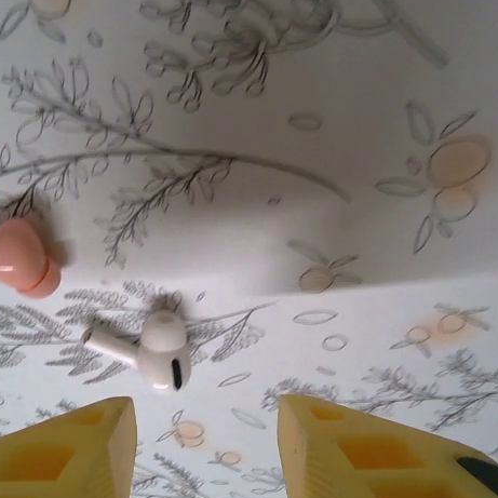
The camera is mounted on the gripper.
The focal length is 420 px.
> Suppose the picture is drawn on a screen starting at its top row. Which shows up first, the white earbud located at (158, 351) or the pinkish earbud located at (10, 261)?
the pinkish earbud
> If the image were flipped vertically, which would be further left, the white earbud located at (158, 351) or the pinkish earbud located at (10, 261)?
the pinkish earbud
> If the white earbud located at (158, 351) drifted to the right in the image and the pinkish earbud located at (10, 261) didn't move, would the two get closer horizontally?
no
